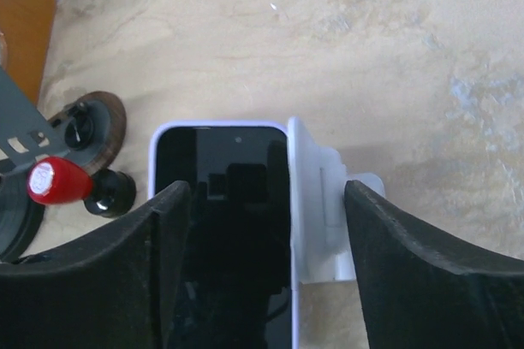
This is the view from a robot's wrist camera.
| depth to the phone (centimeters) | 18.7 |
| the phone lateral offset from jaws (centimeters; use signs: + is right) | -3.8 |
